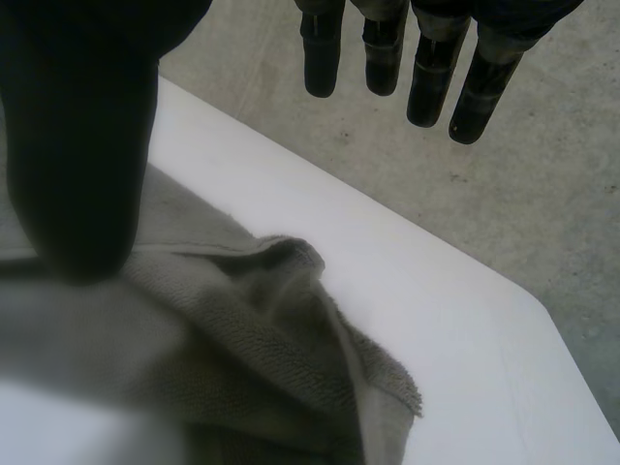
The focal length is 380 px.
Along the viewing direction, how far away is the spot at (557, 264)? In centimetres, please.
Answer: 64.4 cm.
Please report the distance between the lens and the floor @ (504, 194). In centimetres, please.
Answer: 63.8 cm.
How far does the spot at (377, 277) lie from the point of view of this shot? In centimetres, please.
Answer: 44.1 cm.
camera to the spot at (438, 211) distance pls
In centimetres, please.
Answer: 68.0 cm.
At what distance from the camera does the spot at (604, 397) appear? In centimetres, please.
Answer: 68.4 cm.
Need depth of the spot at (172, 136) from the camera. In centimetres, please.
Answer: 54.0 cm.
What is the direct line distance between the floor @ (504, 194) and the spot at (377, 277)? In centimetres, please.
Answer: 33.8 cm.
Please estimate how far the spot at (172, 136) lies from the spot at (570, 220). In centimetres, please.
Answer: 63.6 cm.
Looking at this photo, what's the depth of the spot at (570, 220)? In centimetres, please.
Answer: 61.8 cm.
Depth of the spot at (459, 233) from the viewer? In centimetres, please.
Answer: 68.0 cm.
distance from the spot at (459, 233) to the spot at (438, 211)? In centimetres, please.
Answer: 5.5 cm.
